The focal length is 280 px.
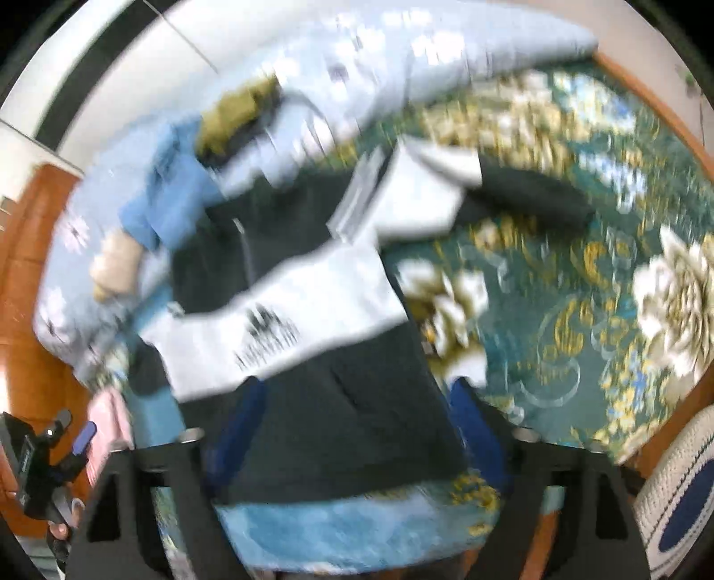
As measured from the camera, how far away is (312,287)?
1.095 feet

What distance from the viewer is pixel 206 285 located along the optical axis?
400mm

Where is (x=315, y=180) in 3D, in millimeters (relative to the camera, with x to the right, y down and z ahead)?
(-61, -185, 373)

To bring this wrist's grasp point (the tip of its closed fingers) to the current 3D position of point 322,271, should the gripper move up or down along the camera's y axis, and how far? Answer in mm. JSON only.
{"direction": "up", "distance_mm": 77}

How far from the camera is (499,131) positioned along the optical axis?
321 mm

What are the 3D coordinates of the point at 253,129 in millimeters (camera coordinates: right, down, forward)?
(-203, -345, 429)

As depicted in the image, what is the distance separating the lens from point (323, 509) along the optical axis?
27.9 cm

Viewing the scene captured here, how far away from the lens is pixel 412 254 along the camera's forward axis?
1.058 feet

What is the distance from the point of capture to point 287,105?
433 mm

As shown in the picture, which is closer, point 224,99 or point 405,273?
point 405,273

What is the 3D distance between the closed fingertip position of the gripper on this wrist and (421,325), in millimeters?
185

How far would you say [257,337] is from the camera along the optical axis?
350mm

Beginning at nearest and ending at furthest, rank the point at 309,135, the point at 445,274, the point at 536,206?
1. the point at 536,206
2. the point at 445,274
3. the point at 309,135

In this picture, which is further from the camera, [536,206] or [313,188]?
[313,188]

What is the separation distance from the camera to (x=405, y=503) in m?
0.253

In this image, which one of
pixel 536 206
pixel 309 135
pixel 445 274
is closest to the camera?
pixel 536 206

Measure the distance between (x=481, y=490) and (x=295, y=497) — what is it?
230 millimetres

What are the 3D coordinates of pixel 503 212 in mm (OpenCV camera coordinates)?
(181, -115, 292)

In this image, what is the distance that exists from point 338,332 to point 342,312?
2.3 centimetres

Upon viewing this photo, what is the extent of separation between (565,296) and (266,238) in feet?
1.345

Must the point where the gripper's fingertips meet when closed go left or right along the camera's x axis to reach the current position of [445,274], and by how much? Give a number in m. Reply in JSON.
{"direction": "right", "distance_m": 0.101}

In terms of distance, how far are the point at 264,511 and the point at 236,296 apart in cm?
32.8

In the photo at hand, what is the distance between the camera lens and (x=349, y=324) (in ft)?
1.023

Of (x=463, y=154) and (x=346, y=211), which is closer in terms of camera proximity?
(x=463, y=154)

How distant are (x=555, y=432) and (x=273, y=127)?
0.651m

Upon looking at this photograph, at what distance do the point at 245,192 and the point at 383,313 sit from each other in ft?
1.019

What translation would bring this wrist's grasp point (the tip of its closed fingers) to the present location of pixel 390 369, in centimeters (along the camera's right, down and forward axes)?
(3.6, 3.4, 16.6)
